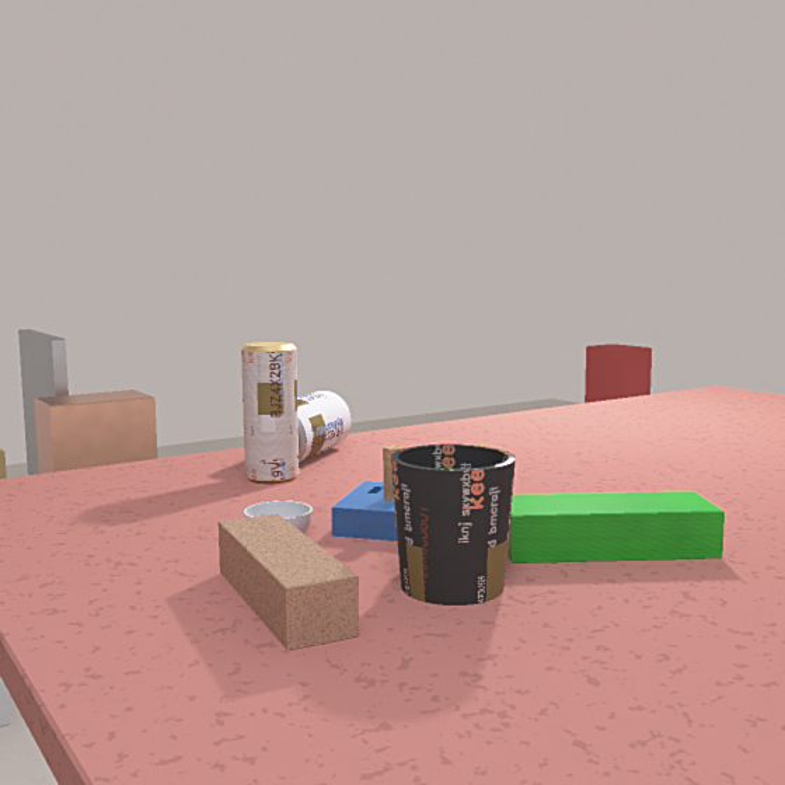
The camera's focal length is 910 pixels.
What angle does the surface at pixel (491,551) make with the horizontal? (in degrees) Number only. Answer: 85
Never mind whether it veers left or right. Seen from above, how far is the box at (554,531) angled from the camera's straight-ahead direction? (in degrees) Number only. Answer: 87
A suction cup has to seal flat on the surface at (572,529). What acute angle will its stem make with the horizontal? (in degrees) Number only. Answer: 0
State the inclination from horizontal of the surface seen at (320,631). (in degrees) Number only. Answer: 90
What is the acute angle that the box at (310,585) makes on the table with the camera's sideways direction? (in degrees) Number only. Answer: 64
